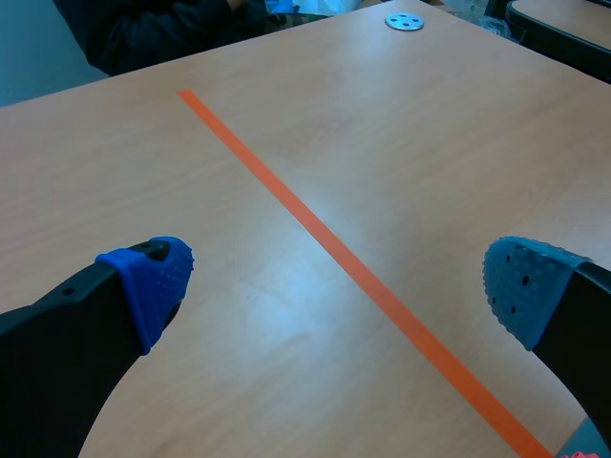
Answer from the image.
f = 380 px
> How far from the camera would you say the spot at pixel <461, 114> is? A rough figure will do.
54 centimeters
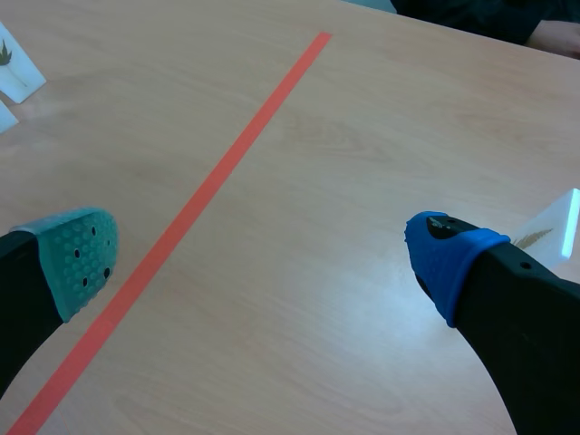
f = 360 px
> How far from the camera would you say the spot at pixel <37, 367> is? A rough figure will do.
29 centimeters
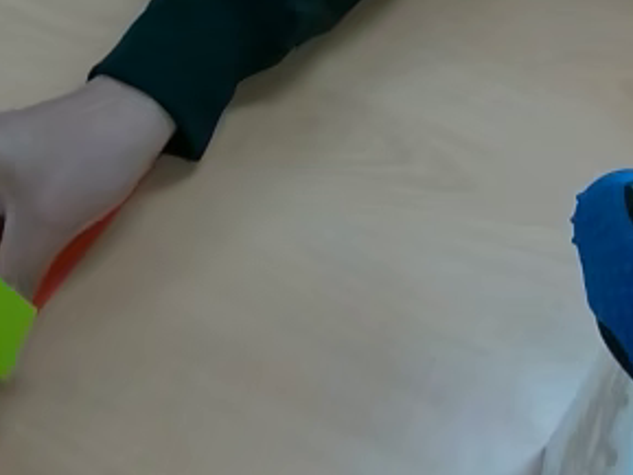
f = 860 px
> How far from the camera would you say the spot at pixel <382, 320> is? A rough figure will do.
40 centimeters
